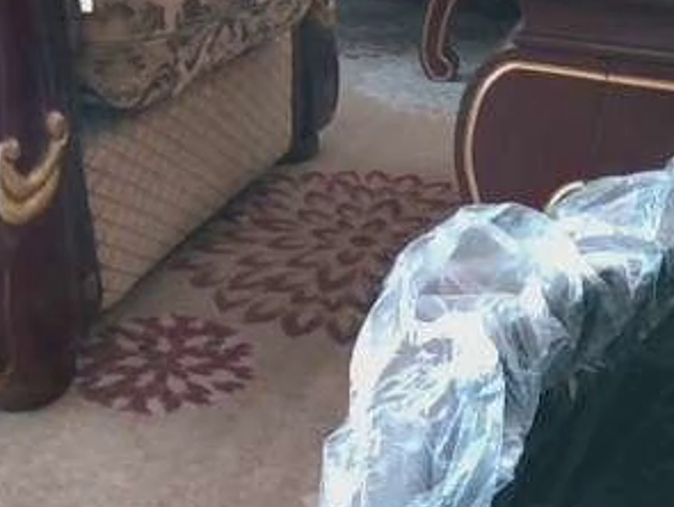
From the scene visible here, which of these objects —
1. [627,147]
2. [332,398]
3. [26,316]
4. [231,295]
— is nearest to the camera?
[627,147]

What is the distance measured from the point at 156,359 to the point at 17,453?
224 mm

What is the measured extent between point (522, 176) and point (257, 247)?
64.1cm

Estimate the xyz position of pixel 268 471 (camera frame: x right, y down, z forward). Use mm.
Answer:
(-73, 232, 937)

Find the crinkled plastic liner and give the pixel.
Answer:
(512, 327)

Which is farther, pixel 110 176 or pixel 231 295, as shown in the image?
pixel 231 295

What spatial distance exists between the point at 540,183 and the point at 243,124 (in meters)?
0.684

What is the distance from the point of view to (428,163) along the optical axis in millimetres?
1757

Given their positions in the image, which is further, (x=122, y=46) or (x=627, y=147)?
(x=122, y=46)

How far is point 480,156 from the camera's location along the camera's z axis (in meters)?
0.850

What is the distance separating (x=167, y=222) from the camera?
1.257 metres

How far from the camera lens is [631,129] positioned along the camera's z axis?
0.787 meters

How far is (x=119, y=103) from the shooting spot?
1.049 metres

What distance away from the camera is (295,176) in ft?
5.478

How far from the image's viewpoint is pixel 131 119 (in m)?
1.117

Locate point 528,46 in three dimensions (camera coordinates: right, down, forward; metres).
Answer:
(0.163, -0.173, 0.792)

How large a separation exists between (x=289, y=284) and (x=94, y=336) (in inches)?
11.36

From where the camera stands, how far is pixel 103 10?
38.66 inches
